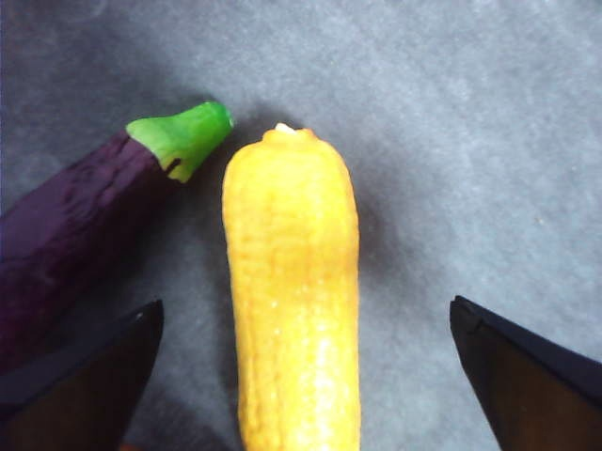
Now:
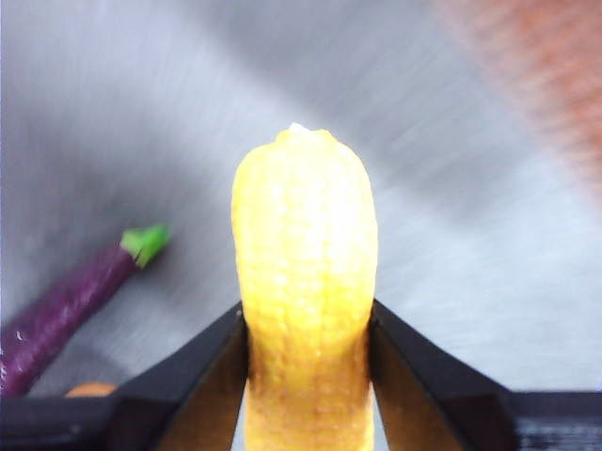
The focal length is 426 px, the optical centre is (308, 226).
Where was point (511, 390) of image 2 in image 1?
on the gripper
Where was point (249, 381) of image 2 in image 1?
moved
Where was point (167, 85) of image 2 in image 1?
out of view
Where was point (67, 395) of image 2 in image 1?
on the gripper
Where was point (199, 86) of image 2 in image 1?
out of view
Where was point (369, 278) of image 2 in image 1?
moved
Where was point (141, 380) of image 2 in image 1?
on the gripper
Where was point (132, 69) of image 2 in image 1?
out of view
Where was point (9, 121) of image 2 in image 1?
out of view
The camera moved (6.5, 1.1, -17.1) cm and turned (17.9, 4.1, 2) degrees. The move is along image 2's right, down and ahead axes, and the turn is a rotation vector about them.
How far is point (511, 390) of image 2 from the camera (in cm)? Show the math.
In image 1: it moves with the camera, so can't triangulate
Depth ≈ 8.2 cm
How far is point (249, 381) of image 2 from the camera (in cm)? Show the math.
In image 1: it moved, so can't triangulate
Depth ≈ 13.8 cm
